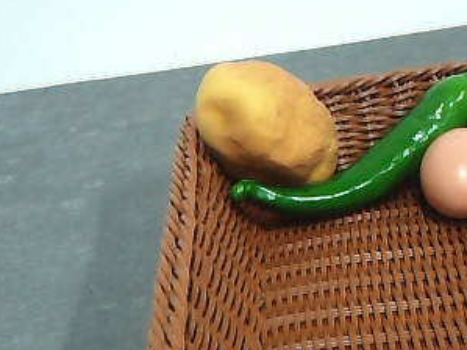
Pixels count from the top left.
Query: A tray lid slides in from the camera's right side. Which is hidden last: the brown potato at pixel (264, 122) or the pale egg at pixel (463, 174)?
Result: the brown potato
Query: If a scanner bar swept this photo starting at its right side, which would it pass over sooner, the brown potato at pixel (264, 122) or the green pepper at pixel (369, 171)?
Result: the green pepper
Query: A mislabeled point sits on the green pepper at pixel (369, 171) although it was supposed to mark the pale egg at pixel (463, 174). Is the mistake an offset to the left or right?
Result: left
